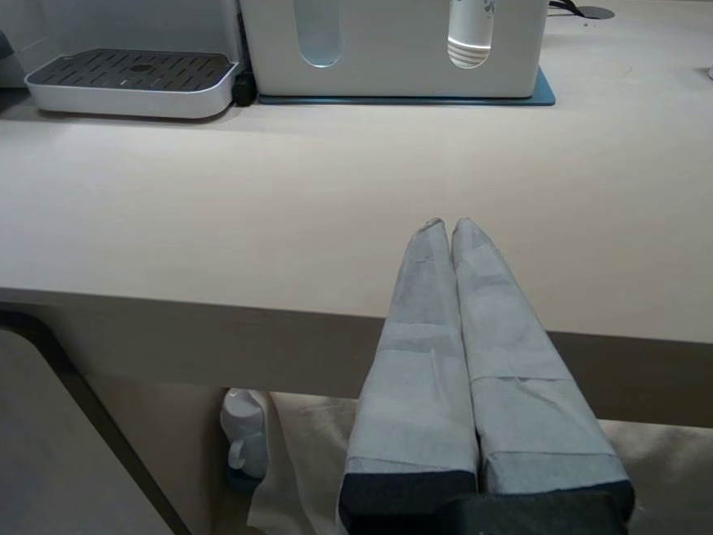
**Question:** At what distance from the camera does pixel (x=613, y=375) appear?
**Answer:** 32.6 centimetres from the camera.

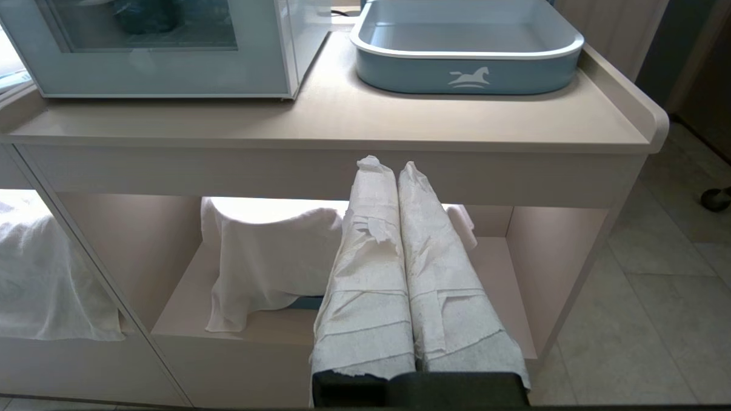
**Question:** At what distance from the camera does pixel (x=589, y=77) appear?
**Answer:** 60.3 centimetres from the camera.

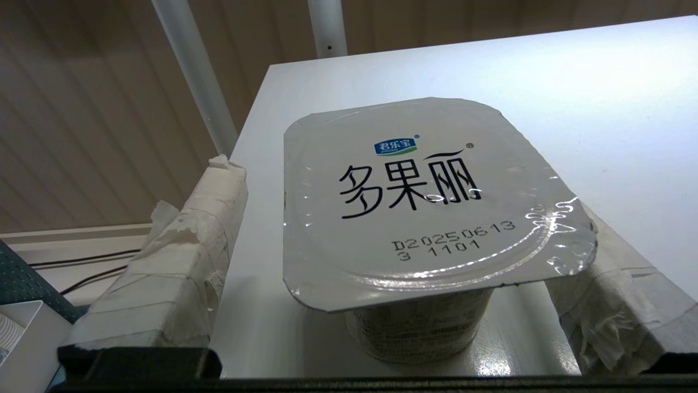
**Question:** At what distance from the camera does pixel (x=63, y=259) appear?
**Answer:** 84.0 centimetres from the camera.

